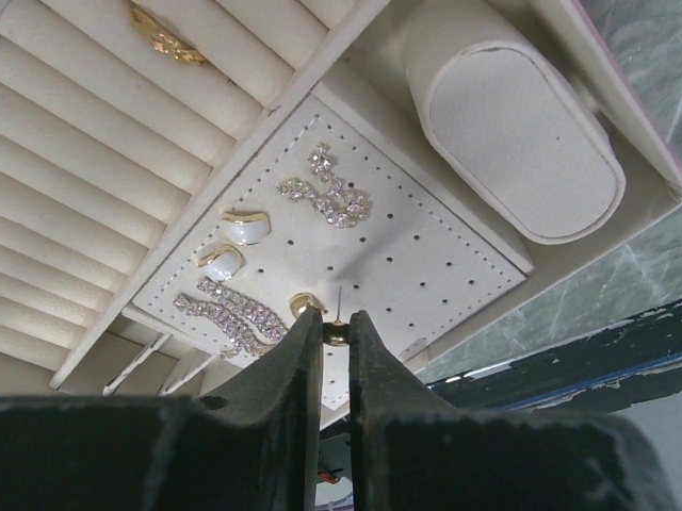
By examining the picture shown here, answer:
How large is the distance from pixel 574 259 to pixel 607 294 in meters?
0.164

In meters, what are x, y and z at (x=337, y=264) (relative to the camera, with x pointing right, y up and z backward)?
(-0.001, -0.003, -0.154)

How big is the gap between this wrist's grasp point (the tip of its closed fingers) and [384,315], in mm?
25

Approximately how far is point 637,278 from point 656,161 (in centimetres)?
17.8

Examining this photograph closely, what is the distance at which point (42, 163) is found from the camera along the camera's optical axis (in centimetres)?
13.6

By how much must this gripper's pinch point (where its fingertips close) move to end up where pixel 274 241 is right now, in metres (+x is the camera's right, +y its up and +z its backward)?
(-0.021, 0.023, 0.001)

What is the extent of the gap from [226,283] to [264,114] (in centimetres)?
6.3

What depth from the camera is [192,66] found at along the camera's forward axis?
0.119m

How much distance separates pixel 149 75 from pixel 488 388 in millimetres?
312

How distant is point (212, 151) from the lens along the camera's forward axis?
5.30 inches

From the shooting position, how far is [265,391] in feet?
0.260

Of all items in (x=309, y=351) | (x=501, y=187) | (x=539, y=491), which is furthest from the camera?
(x=501, y=187)

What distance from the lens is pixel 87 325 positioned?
0.597 ft

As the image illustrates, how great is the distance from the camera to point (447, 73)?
0.104m

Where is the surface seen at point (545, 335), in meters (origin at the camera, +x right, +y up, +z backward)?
(0.138, -0.055, -0.305)

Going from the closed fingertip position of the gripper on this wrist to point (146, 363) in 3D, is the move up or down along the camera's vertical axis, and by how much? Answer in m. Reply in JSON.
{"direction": "down", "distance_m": 0.034}

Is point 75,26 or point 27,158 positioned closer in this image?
point 75,26

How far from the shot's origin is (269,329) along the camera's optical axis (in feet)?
0.559

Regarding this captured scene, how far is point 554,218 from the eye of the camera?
0.132 meters

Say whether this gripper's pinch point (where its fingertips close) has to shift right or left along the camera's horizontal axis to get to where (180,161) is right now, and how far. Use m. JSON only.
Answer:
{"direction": "left", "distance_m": 0.047}

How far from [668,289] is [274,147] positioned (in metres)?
0.274

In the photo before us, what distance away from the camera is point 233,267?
5.91 inches

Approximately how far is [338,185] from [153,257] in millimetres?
64

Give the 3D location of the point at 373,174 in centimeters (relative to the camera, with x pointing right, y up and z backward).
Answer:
(0.9, 2.3, -13.2)

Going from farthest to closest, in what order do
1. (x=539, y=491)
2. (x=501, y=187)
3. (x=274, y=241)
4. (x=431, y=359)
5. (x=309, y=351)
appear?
(x=431, y=359), (x=274, y=241), (x=501, y=187), (x=309, y=351), (x=539, y=491)

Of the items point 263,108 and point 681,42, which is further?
point 681,42
